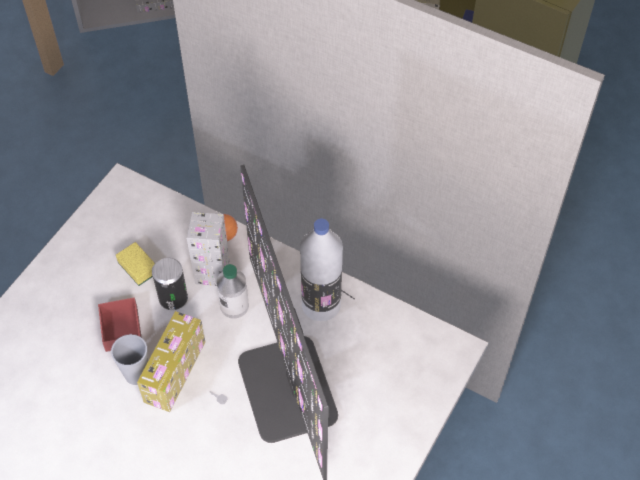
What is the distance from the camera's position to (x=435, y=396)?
2.230m

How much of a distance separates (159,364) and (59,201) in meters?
1.588

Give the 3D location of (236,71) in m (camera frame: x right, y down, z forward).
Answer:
(-0.205, -0.415, 2.592)

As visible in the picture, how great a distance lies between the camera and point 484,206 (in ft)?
8.138

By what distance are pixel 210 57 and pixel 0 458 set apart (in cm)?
107.5

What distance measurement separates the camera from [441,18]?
6.876ft

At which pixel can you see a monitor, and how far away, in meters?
(267,359), 2.267 meters

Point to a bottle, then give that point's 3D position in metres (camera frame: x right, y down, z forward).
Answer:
[321,272], at (0.003, 0.067, 2.164)

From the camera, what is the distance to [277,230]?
308.3 centimetres

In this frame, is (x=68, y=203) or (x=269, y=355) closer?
(x=269, y=355)

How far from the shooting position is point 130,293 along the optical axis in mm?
2371

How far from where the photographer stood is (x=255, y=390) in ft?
7.304

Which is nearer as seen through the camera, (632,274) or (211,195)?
(211,195)

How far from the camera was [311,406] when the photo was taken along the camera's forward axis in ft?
6.151

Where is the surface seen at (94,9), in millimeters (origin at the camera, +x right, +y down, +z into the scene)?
(-875, -895, 4090)

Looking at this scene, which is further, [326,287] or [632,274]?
[632,274]

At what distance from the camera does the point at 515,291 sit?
105.46 inches

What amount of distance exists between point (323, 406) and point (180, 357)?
20.97 inches

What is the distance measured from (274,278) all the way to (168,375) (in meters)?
0.377
